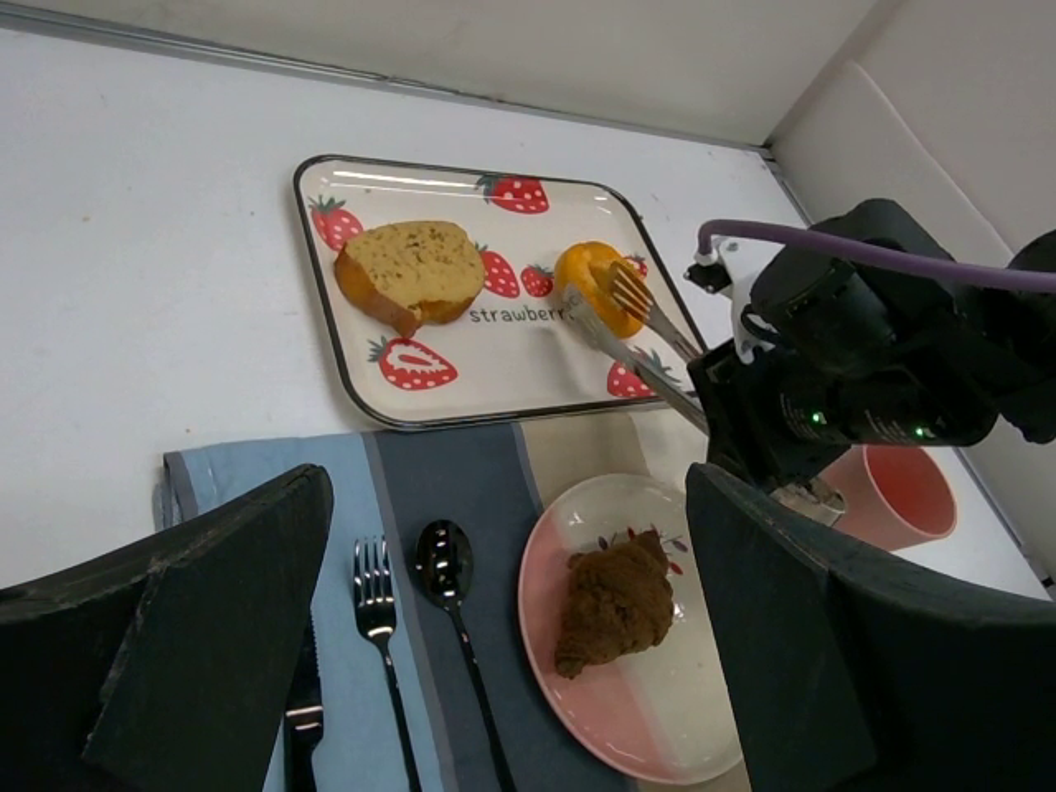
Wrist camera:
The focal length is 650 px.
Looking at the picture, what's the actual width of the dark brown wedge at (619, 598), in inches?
About 3.0 inches.
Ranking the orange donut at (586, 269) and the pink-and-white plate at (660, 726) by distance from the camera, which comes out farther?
The orange donut.
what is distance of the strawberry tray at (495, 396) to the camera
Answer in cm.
About 49.9 centimetres.
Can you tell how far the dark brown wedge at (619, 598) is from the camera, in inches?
About 15.8 inches.
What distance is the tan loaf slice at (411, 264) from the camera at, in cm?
About 50.3 centimetres.
